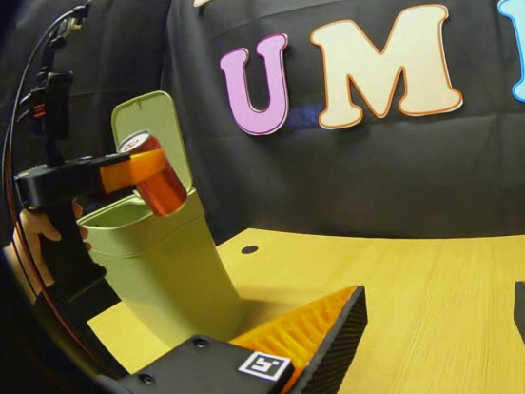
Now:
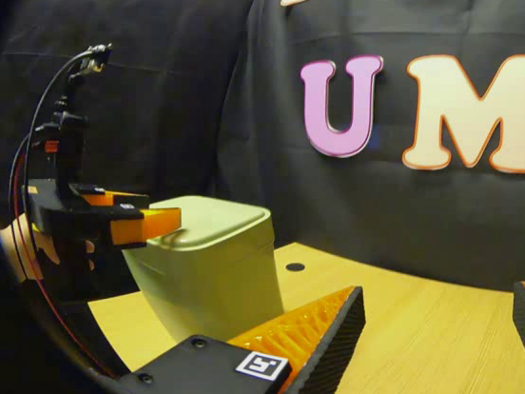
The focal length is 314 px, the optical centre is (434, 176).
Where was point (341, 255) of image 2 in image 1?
[289, 230]
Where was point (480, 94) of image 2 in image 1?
[380, 48]
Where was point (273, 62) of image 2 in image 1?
[195, 60]
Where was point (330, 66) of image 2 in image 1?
[243, 52]
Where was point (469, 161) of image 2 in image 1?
[380, 112]
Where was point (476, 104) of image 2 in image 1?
[377, 58]
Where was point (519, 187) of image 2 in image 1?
[434, 128]
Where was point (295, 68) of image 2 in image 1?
[214, 62]
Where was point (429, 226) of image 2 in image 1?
[358, 184]
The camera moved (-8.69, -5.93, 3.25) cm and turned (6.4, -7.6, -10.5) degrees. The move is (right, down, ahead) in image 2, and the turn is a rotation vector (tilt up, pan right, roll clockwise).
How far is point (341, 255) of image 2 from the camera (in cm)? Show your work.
Match in image 1: (289, 230)
Lens distortion: too large to triangulate
Estimated depth ≈ 89.7 cm
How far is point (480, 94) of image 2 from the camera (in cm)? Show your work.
Match in image 1: (380, 48)
Lens distortion: too large to triangulate
Estimated depth ≈ 71.3 cm
